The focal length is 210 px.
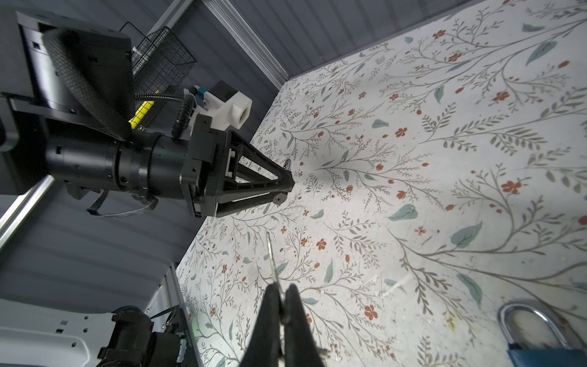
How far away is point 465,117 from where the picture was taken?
10.16 inches

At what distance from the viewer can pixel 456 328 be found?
0.178m

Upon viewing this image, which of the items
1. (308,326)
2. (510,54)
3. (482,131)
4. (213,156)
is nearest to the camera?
(308,326)

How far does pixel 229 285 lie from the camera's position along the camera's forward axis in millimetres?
417

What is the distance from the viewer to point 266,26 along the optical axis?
0.652m

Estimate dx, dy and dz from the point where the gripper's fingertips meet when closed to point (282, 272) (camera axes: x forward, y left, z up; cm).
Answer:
(24.6, 0.0, -9.4)

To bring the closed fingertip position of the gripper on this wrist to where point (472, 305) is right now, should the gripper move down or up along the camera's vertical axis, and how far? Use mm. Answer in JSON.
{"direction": "down", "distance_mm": 52}

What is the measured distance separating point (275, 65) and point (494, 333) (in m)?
0.809

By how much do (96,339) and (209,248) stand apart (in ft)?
0.845

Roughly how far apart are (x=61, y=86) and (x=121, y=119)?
3.6 cm

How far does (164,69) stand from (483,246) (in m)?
0.740

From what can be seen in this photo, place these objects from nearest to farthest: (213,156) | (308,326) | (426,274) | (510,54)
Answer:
(308,326) < (213,156) < (426,274) < (510,54)

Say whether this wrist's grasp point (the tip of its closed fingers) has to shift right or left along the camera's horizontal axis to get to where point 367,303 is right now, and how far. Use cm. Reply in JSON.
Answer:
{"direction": "right", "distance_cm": 9.7}

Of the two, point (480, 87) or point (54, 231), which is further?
point (54, 231)

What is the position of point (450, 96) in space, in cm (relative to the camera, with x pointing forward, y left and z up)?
(28.6, -23.3, 10.7)

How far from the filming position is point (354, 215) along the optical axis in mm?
299

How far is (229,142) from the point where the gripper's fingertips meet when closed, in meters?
0.140

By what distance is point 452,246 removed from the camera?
0.207 metres

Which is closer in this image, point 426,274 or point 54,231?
point 426,274

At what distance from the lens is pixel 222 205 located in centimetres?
22.5

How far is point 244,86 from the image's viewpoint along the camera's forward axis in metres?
0.738

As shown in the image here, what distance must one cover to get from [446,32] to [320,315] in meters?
0.462

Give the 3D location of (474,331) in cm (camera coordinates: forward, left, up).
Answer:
(17.1, -15.9, -11.8)

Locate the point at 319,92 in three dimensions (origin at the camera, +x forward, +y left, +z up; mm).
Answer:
(552, -96, 218)

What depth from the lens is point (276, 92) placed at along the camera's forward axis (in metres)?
0.815

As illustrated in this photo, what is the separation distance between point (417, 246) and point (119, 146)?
305 mm

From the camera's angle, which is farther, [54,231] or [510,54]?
[54,231]
